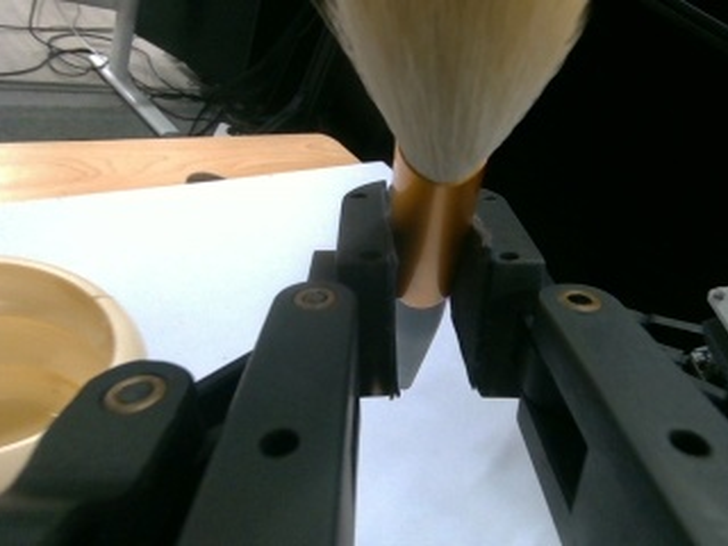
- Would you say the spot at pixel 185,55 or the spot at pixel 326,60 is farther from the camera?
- the spot at pixel 185,55
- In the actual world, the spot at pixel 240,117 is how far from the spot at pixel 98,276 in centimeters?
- 167.8 centimetres
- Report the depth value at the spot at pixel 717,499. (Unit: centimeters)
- 4.5 centimetres
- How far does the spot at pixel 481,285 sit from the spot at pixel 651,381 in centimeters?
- 3.4 centimetres
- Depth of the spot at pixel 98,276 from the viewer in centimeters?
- 33.3 centimetres
